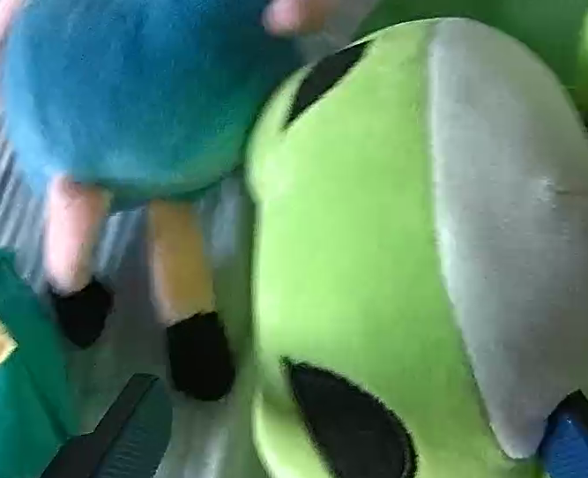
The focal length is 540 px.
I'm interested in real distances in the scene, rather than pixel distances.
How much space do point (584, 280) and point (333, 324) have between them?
49mm

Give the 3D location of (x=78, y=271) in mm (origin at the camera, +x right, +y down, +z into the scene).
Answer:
(-66, 10, 158)

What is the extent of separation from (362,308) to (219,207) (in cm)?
11.1

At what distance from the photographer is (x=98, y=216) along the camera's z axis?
0.152m

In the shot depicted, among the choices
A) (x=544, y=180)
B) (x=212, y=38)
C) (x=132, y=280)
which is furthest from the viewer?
(x=132, y=280)

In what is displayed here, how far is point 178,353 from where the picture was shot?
0.169 metres

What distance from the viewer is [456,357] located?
9.2cm

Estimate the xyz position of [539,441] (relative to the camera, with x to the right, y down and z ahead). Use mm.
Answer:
(48, 40, 94)

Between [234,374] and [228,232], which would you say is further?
[228,232]

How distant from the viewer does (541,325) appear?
0.092 metres

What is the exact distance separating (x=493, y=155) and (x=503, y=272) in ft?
0.071

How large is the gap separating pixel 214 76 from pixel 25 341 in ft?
0.320

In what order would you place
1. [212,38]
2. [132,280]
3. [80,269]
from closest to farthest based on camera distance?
[212,38] < [80,269] < [132,280]

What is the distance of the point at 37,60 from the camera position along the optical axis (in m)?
0.137

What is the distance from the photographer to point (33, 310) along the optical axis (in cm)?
16.2

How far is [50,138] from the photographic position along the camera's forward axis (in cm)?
13.9

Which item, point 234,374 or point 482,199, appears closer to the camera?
point 482,199

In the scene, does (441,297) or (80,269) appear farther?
(80,269)

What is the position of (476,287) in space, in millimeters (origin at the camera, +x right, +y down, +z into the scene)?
(32, 9, 91)

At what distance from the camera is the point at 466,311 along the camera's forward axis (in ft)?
0.301

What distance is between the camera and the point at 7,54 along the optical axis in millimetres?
143

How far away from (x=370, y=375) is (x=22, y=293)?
12.4 cm
